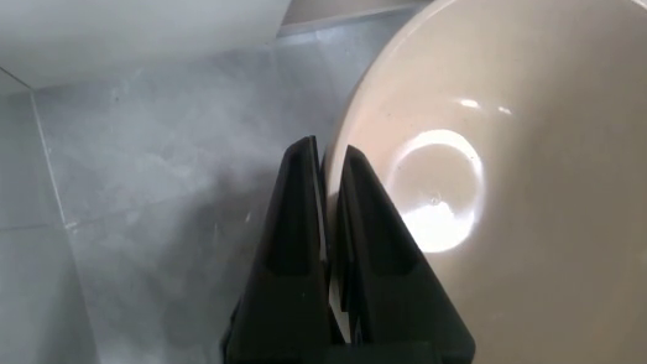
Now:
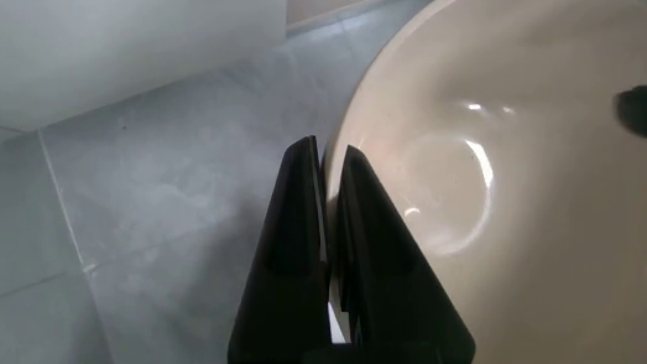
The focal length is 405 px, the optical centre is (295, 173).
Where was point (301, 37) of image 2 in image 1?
[280, 40]
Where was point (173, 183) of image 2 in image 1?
[159, 154]
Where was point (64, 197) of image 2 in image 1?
[52, 157]
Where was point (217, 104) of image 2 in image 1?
[204, 87]
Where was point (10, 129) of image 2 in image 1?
[22, 82]
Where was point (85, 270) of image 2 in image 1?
[67, 227]
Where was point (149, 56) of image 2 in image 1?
[168, 32]
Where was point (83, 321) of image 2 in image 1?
[66, 272]
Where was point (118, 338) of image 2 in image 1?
[94, 293]
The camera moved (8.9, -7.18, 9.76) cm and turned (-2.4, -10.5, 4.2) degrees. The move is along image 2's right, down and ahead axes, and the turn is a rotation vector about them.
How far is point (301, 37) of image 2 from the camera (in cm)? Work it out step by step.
Same point in image 1: (280, 40)
Lens distortion: small
Corrected for the turn = (280, 40) rotated by (2.4, 10.5, -4.2) degrees = (344, 19)
Disparity in x = 344 - 301 = 43 px
Pixels from centre = 344 - 295 = 49 px
Depth = (focal length * move right - pixels from centre * move ahead) / disparity = (405 * 8.9 - 49 * 9.76) / 43 = (3604.5 - 478.24) / 43 = 3126.26 / 43 = 72.7 cm
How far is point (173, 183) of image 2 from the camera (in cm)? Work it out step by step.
Same point in image 1: (159, 154)
Lens distortion: small
Corrected for the turn = (159, 154) rotated by (2.4, 10.5, -4.2) degrees = (236, 145)
Disparity in x = 236 - 173 = 63 px
Pixels from centre = 236 - 295 = -59 px
Depth = (focal length * move right - pixels from centre * move ahead) / disparity = (405 * 8.9 - (-59) * 9.76) / 63 = (3604.5 - (-575.84)) / 63 = 4180.34 / 63 = 66.4 cm
